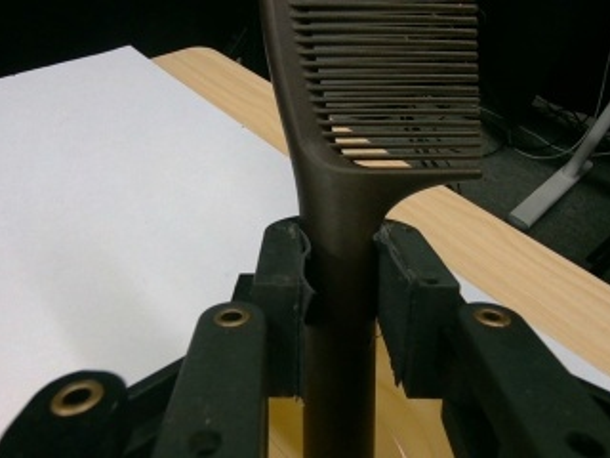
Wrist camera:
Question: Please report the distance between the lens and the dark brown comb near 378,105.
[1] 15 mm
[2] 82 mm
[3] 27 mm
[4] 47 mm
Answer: 2

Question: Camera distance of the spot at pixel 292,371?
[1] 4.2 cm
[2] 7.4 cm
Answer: 2

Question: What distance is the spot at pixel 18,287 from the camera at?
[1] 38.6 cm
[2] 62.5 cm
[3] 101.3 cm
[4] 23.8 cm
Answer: 4

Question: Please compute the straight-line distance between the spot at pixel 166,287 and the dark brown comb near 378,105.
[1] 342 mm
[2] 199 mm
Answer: 2

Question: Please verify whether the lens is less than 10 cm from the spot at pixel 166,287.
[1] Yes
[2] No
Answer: 2

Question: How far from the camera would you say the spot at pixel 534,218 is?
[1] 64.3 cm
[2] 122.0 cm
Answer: 2

